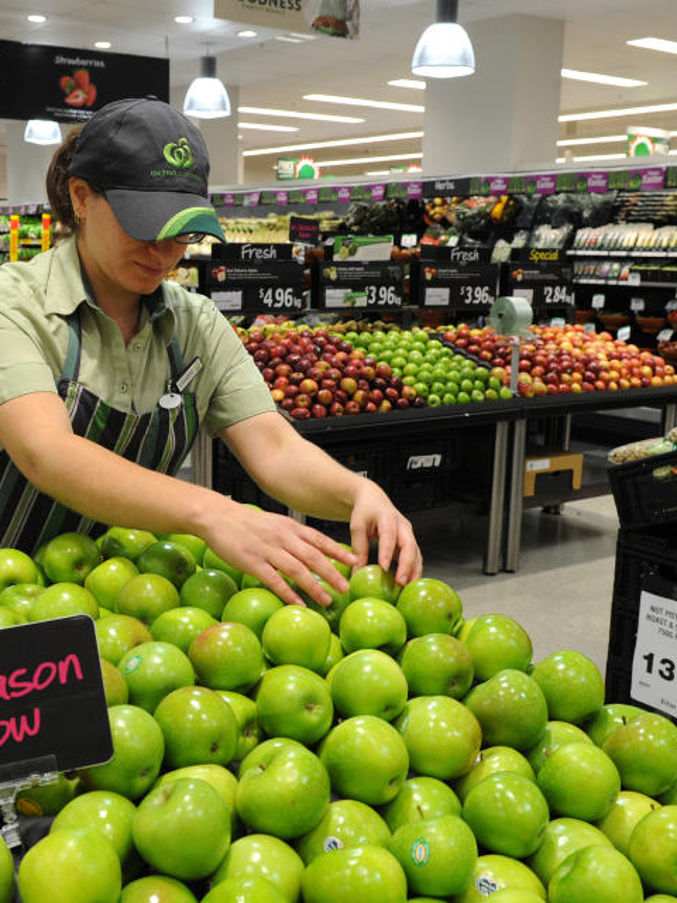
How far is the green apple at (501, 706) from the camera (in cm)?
124.1
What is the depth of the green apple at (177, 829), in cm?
96.1
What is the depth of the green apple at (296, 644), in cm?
132.7
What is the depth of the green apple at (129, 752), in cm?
108.6
